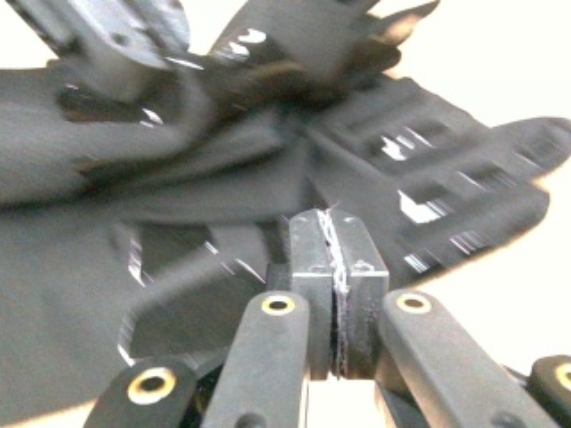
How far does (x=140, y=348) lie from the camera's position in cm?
10.9

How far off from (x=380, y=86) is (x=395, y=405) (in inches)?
5.95

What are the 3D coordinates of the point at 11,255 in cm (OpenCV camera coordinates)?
(-9.9, 1.5, 14.1)

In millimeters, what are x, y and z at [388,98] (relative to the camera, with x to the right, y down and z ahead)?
(47, -53, 178)

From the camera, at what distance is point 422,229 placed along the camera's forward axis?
5.16 inches

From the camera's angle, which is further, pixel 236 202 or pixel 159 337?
pixel 236 202

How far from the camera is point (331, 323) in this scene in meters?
0.078

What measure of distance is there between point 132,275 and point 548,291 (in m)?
0.139

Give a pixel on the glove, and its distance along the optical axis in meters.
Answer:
[91, 268], 0.134 meters

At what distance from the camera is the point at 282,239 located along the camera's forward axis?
136 mm

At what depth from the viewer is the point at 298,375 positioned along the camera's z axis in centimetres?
5.3

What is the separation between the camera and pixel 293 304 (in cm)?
6.9

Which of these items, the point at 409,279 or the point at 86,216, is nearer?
the point at 409,279

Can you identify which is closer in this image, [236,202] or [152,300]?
[152,300]

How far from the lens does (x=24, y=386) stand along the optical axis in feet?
0.346

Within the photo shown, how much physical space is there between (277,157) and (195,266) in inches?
2.36

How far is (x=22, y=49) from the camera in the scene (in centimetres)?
21.1
